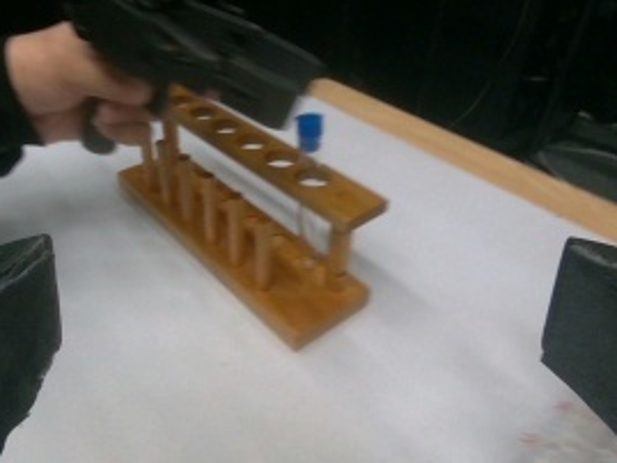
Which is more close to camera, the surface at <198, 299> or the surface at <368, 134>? The surface at <198, 299>
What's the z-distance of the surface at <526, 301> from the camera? 36.2 centimetres
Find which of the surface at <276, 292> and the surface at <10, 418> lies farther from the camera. The surface at <276, 292>
